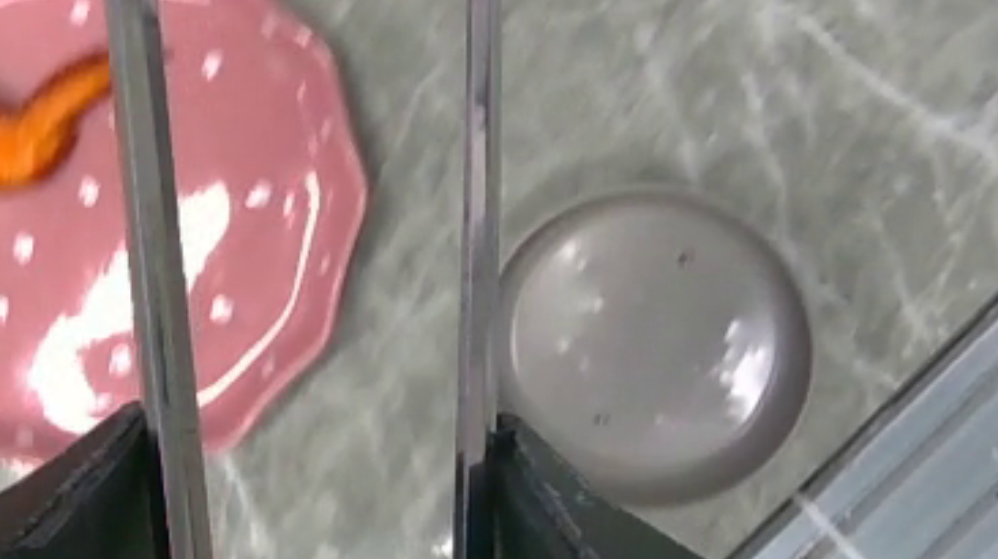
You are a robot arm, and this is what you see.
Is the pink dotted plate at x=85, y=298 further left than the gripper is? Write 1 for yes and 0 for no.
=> 1
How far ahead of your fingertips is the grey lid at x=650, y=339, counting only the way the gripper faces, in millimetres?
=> 153 millimetres
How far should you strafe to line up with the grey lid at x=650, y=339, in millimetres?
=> 105 millimetres right
